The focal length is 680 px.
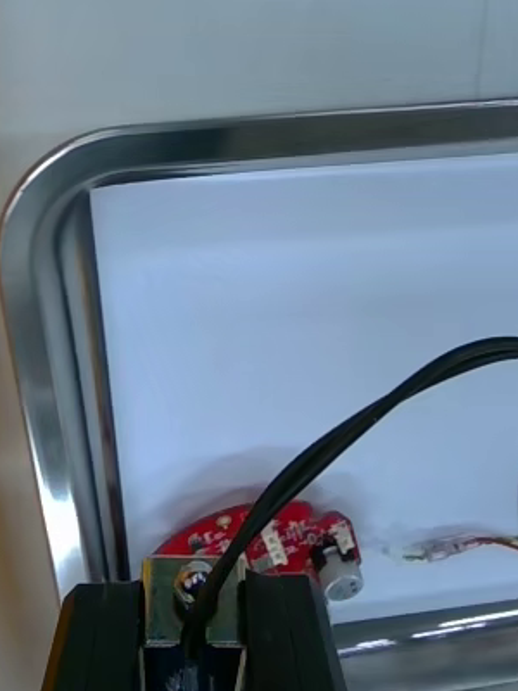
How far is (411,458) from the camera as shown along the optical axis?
28.4 centimetres

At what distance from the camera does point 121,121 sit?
0.667 feet

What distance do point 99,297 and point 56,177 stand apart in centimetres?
5.6

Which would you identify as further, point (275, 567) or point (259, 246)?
point (275, 567)

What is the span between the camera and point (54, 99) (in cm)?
19.6

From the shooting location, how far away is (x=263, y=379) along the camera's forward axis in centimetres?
25.3

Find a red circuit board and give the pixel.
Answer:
(266, 538)

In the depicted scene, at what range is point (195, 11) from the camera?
0.634 ft

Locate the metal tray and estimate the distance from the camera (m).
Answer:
[40, 313], 0.194 m

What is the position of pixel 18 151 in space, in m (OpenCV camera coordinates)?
(-0.075, -0.060, 0.201)

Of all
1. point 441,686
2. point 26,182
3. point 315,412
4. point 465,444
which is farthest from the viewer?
point 441,686

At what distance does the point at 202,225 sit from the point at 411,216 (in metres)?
0.072

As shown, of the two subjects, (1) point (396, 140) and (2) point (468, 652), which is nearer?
(1) point (396, 140)

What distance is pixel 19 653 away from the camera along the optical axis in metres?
0.298

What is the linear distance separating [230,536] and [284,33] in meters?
0.180

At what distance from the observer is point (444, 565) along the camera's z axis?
318mm

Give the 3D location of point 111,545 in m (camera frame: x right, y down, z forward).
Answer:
(-0.057, 0.077, 0.267)

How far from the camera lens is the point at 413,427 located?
27.7cm

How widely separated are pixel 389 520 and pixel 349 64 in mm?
185
